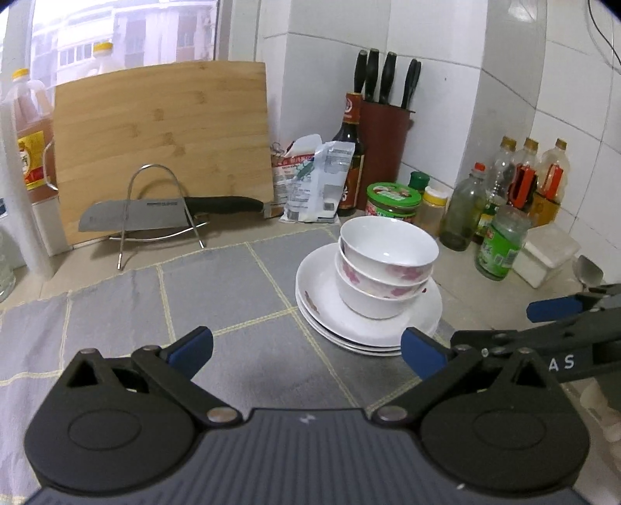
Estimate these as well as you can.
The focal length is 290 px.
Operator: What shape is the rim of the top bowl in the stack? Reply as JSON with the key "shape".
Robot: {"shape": "round"}
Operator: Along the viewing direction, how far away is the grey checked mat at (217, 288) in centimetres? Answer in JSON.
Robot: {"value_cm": 37}
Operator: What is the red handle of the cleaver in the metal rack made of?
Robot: The cleaver's handle is black, not red, and its material can't be told for sure from the photo.
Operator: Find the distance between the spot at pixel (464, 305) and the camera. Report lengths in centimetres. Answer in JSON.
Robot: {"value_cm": 39}
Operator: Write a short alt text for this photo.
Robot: A robot gripper faces a kitchen counter with stacked dishes, a wooden cutting board, knives and assorted bottles.
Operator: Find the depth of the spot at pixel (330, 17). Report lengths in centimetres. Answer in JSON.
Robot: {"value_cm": 42}
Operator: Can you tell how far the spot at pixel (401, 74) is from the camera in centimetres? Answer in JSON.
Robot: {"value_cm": 50}
